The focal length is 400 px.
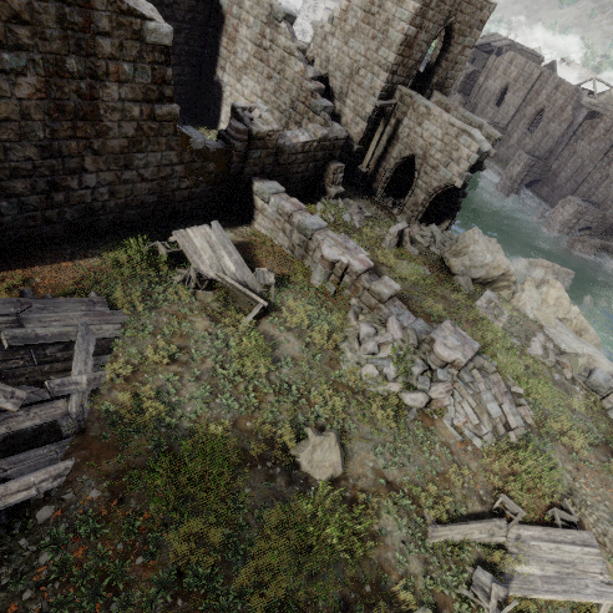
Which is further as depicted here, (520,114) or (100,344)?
(520,114)

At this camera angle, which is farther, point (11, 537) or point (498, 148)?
point (498, 148)

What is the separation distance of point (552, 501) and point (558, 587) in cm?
242

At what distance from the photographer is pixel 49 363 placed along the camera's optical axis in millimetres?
8134

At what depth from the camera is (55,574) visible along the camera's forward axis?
5979 millimetres

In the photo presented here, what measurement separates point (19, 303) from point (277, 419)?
19.5 feet

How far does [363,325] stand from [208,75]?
17.6 meters

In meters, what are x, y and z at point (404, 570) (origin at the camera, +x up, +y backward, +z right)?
(-4.95, -7.44, 1.84)

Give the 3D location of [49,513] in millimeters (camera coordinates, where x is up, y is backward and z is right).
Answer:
(-3370, -6572, -4175)

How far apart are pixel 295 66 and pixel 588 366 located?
17.7 m

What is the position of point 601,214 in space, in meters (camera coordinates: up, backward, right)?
(8.26, -35.38, 26.60)

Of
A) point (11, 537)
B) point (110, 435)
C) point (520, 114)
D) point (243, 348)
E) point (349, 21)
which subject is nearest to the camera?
point (11, 537)

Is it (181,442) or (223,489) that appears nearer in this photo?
(223,489)

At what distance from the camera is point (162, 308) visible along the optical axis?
1082 cm

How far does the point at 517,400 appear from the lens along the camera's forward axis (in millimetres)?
11968

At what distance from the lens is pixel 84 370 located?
8.47m

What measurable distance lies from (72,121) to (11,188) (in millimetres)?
2203

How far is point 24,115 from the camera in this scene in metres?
9.00

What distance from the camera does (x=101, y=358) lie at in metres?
9.00

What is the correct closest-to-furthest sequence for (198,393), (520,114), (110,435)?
1. (110,435)
2. (198,393)
3. (520,114)

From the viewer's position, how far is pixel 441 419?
1062 centimetres

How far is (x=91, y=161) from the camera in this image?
1075 centimetres

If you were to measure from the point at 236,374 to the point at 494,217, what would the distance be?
33.2m
